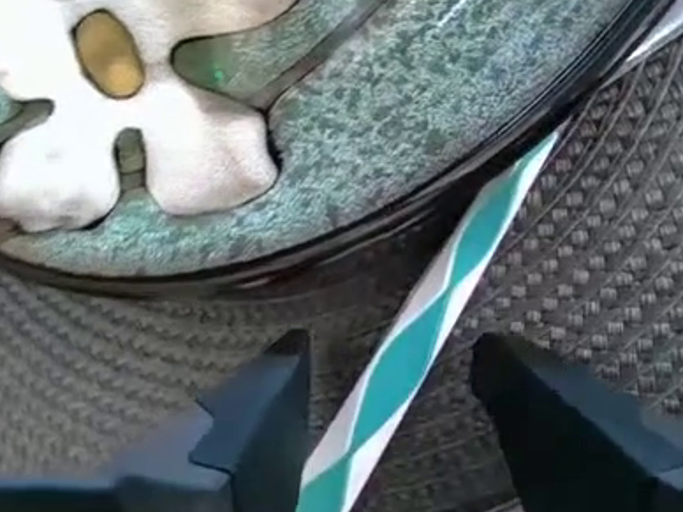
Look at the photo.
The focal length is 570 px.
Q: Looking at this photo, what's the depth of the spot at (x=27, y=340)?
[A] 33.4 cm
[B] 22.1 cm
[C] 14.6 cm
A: C
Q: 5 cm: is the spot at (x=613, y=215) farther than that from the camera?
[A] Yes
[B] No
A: A
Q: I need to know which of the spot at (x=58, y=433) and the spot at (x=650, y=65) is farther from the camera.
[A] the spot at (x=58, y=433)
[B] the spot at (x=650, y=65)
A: A
